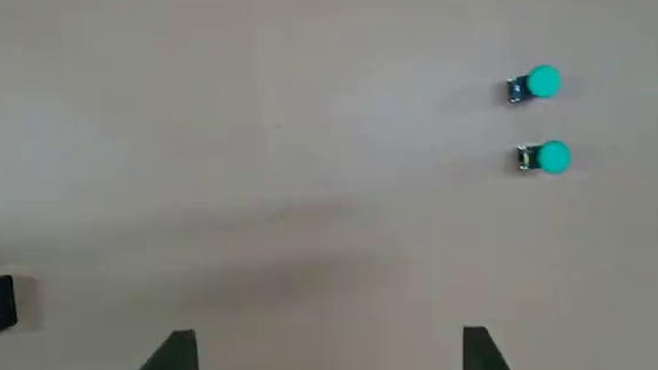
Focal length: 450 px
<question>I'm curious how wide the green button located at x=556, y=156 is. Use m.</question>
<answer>about 0.039 m</answer>
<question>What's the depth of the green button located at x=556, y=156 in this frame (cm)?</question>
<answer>about 52.4 cm</answer>
